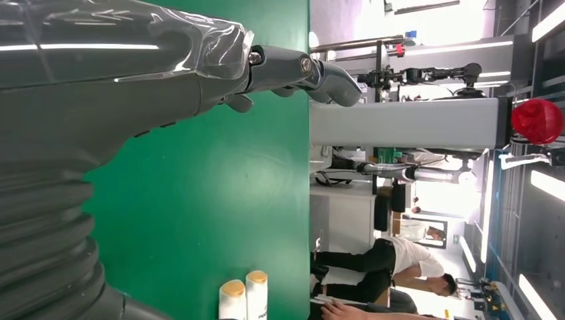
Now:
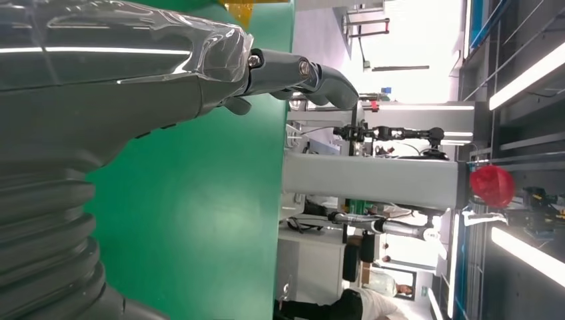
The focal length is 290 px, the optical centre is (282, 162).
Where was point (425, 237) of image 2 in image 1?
[460, 181]
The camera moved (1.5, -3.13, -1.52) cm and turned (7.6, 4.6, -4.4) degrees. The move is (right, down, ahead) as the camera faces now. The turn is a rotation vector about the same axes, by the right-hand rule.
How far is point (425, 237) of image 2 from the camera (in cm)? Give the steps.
Match in image 1: (460, 181)
Lens distortion: small
With the camera's turn undone = (460, 181) rotated by (-7.6, -4.6, 4.4) degrees = (429, 231)
Parallax in y = 231 − 237 = -6 px, too small to triangulate
Estimated depth ≈ 127.4 cm
